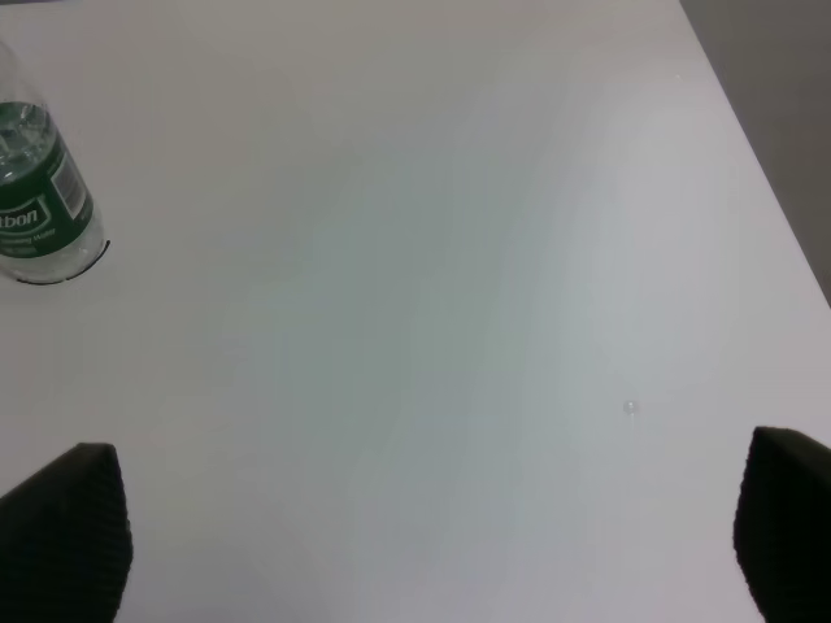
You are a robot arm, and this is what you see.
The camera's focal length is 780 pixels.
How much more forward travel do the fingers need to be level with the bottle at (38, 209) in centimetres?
28.3 centimetres from the fingertips.

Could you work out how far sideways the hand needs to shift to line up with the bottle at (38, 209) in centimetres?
Estimate: 18.9 centimetres to the left.

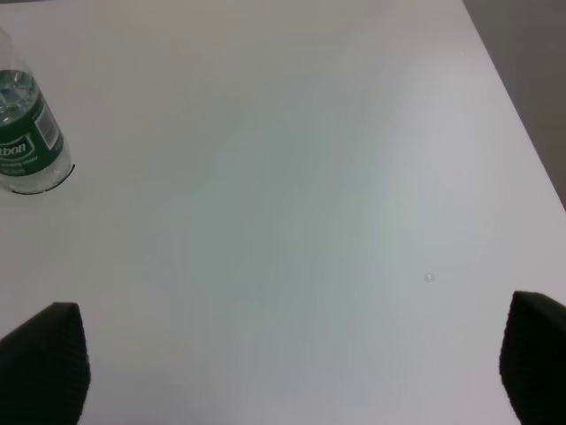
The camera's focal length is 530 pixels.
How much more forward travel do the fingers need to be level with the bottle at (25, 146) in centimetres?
28.3 centimetres from the fingertips.

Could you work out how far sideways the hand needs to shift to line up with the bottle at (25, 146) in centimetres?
Estimate: 19.0 centimetres to the left.

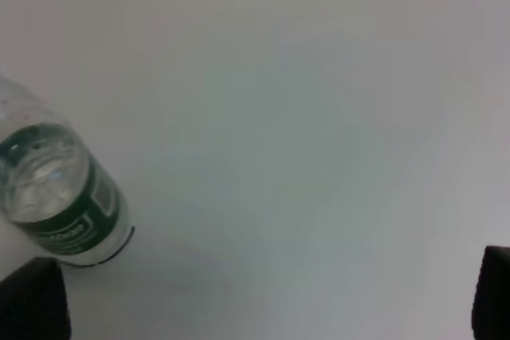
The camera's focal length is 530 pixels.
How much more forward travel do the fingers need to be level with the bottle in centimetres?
14.2 centimetres from the fingertips.

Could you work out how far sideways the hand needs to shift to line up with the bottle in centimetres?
Estimate: 10.5 centimetres to the left.

